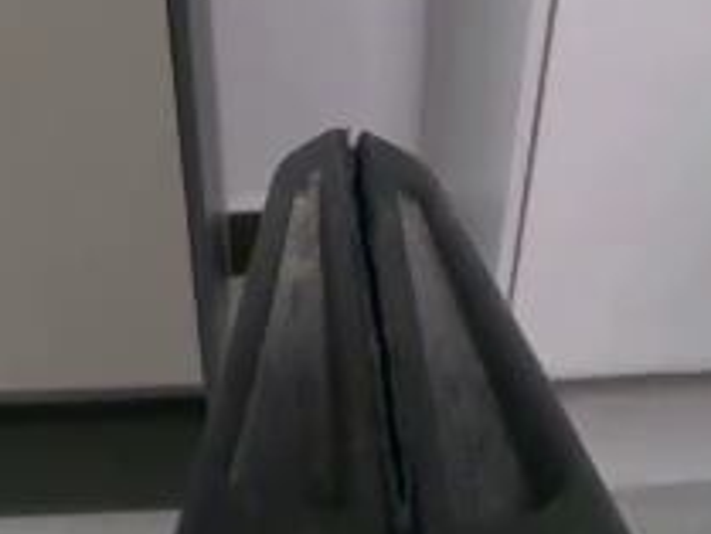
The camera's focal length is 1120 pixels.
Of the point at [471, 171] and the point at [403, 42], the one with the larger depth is the point at [403, 42].
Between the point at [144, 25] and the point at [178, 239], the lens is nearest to the point at [144, 25].
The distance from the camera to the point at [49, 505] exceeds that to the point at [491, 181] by 0.100 m.
